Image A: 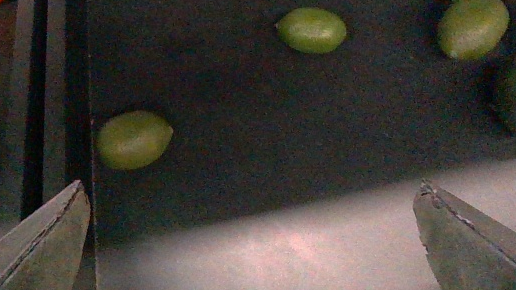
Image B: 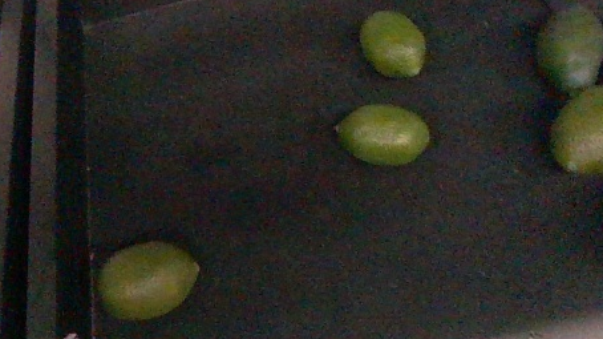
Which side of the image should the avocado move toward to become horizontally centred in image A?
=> Right.
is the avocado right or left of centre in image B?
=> Left.
